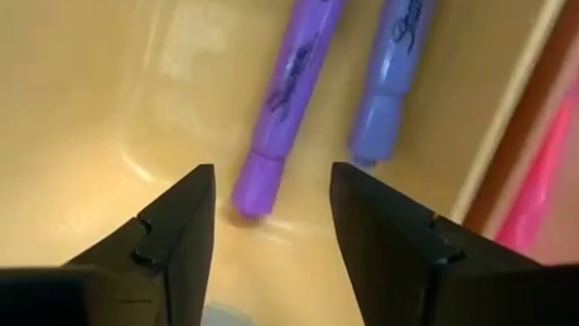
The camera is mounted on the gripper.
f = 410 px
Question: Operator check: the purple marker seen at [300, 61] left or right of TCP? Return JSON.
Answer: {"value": "right"}

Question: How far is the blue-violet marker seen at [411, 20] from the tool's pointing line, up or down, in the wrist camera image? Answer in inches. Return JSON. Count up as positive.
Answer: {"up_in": 1.4}

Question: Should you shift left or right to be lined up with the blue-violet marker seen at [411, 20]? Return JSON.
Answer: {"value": "right"}

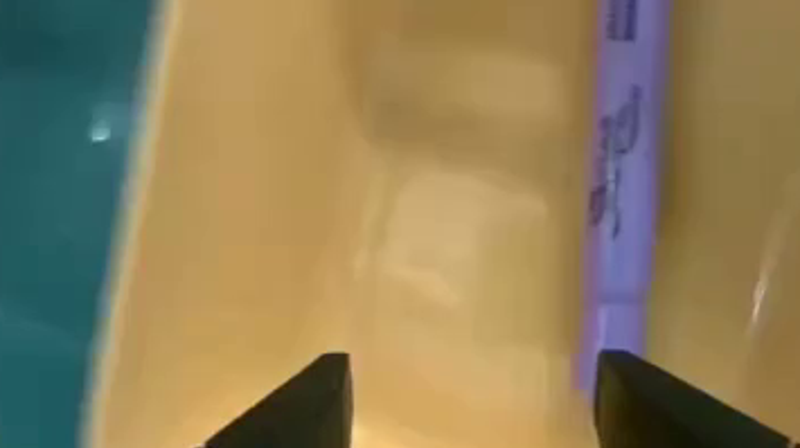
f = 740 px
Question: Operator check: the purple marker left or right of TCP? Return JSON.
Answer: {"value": "right"}

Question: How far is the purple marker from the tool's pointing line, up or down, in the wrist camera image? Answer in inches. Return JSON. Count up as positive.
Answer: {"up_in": 0.8}

